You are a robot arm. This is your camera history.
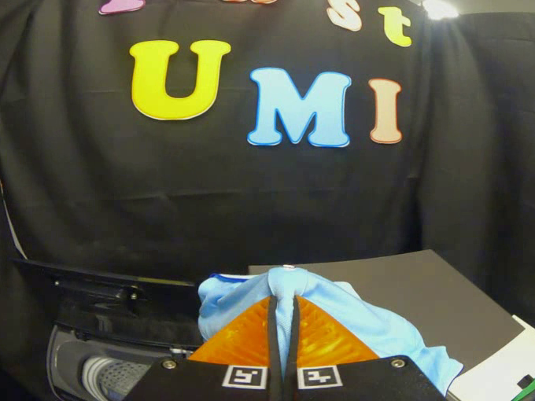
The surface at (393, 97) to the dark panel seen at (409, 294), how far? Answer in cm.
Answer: 86.7 centimeters
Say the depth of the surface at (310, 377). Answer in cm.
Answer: 6.3 centimeters
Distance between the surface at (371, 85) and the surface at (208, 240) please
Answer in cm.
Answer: 88.1 centimeters
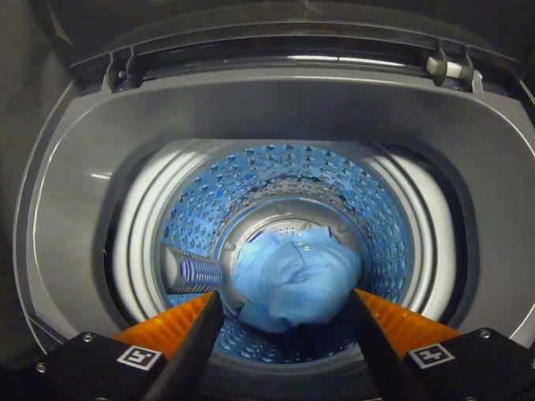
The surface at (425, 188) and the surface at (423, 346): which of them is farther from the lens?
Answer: the surface at (425, 188)
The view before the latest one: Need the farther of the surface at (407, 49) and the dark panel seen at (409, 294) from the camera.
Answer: the surface at (407, 49)
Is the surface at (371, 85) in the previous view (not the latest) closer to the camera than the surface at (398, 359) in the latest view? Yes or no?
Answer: no
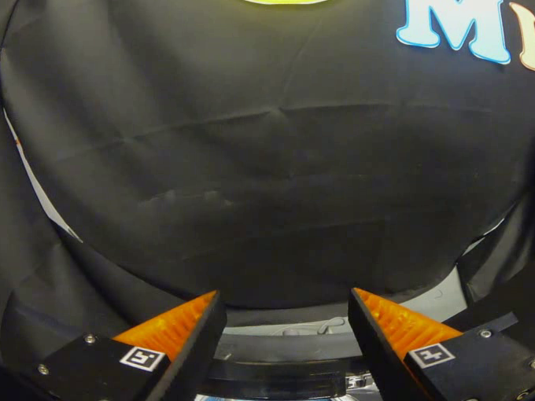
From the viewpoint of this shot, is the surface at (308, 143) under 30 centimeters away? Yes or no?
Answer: no
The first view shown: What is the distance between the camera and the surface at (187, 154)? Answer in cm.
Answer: 74.7 centimeters
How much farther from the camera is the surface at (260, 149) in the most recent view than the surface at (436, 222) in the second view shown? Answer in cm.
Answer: 36.1 centimeters
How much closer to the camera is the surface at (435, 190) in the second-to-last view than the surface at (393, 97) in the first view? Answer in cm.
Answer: 68.4 centimeters
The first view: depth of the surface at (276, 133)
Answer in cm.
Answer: 79.6 centimeters
